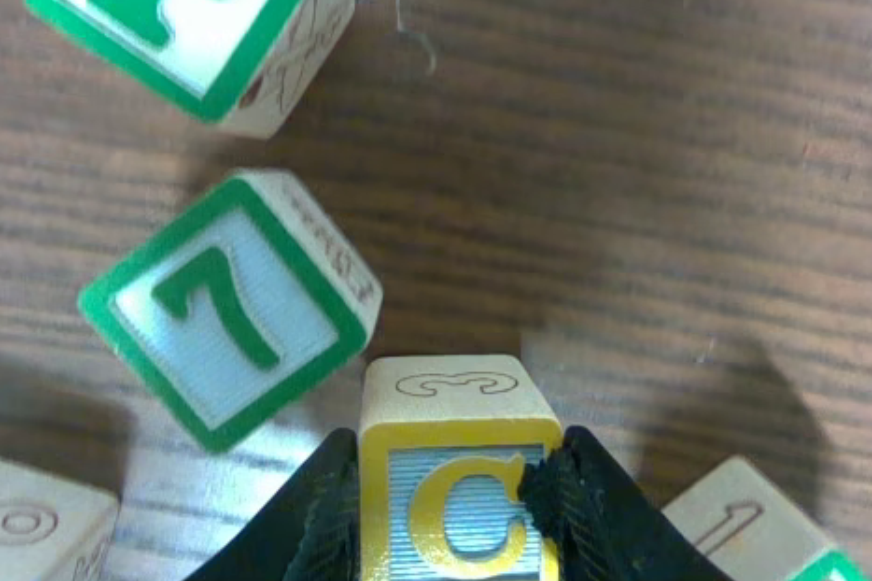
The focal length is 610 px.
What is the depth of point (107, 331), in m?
0.08
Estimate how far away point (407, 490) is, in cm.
8.5
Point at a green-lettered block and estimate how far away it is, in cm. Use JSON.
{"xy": [234, 309], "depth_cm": 8.2}
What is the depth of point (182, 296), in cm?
8.2
